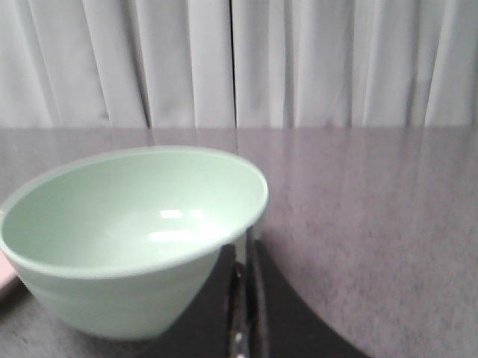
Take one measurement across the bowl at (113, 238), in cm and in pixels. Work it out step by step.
Real size ≈ 19.8 cm
Edge pixels: (43, 304), (212, 149)
Size in pixels = √((212 − 43)² + (304 − 149)²) = 229 px
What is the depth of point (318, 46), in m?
0.721
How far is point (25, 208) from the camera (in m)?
0.294
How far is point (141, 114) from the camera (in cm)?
81.9
